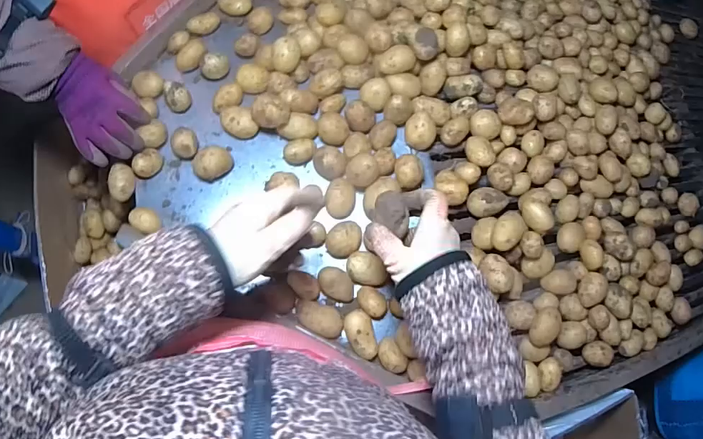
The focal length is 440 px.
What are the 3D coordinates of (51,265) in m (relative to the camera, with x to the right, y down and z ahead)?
(-0.495, 0.063, 0.603)

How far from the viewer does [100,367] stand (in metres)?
0.282

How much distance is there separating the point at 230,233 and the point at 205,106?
13.42 inches

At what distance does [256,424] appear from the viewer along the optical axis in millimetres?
206

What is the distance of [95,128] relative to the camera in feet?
1.560

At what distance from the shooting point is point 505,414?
33.9cm

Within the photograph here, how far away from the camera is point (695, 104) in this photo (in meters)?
0.768

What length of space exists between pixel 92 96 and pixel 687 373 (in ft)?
3.572

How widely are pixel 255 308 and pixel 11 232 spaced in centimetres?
65.7

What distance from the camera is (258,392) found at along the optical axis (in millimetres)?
224

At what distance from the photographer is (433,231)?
40.4 cm

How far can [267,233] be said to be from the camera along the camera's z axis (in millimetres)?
360

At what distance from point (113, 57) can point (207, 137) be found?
8.52 inches

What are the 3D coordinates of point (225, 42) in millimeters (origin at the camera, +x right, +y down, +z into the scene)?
(-201, -287, 648)

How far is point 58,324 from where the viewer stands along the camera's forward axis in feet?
0.882

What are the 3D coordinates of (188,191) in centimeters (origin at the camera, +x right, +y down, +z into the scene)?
(-22.4, -4.1, 57.8)
